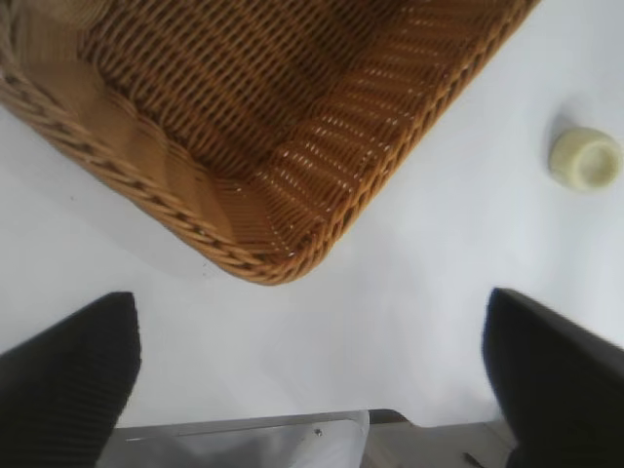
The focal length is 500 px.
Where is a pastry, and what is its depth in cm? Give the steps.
Position in the image: (585, 159)
Edges: (585, 128), (585, 190)
Size in pixels = 190 - 128 = 62 px
True size: about 5.7 cm
Depth = focal length * true size / size in pixels = 500 * 5.7 / 62 = 46.0 cm
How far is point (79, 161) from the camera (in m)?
0.208
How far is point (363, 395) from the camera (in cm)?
44.8
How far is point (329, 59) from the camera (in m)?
0.330
